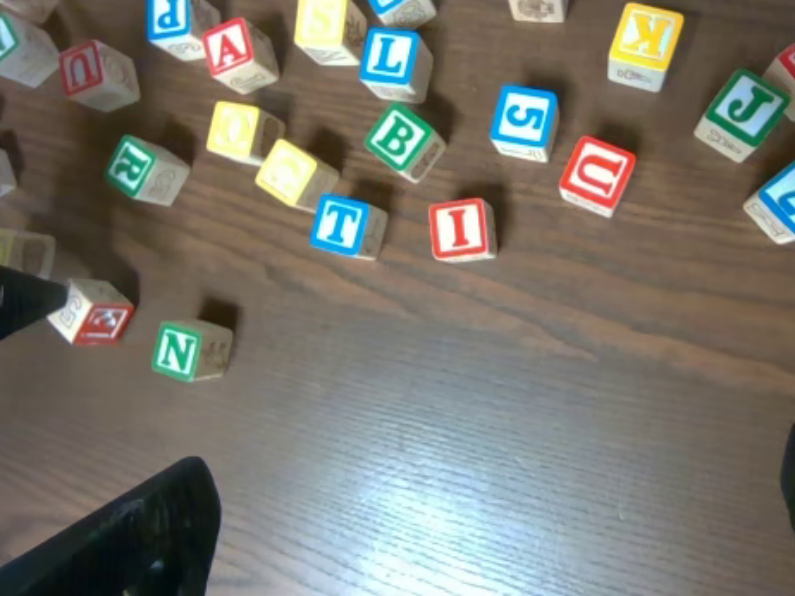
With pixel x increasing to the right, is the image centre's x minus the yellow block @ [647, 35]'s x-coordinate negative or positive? negative
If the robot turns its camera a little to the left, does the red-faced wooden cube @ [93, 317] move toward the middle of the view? yes
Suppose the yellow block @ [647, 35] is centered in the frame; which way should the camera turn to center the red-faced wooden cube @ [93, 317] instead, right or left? left
